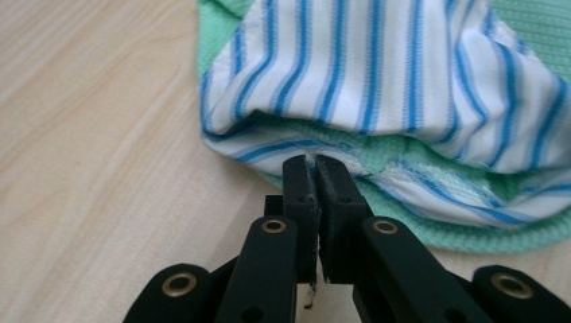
which farther the spot at pixel x=279, y=97 or the spot at pixel x=150, y=104 = The spot at pixel x=150, y=104
camera-to-spot at pixel x=253, y=34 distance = 118 millimeters
the spot at pixel x=543, y=124 depth estimate = 100 millimeters
the spot at pixel x=232, y=58 distance from viewpoint = 106 millimeters
camera-to-spot at pixel x=435, y=207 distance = 106 millimeters
camera range to the spot at pixel x=337, y=23 = 108 millimeters
